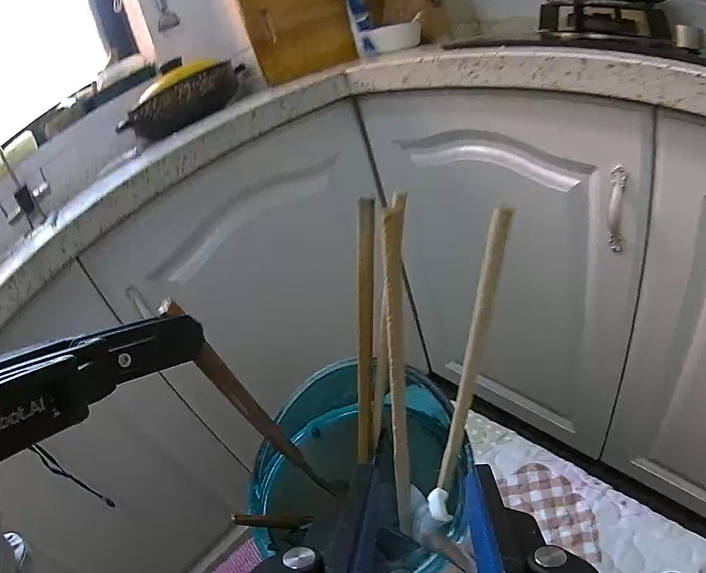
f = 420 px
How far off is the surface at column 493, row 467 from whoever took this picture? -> 0.287 m.
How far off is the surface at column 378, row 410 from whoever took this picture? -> 0.225 m.
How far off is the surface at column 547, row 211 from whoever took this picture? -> 0.482 m.
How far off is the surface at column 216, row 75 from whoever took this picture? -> 0.760 m.
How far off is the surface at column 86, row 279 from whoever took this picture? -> 0.455 m.
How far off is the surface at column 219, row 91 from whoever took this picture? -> 0.779 m.
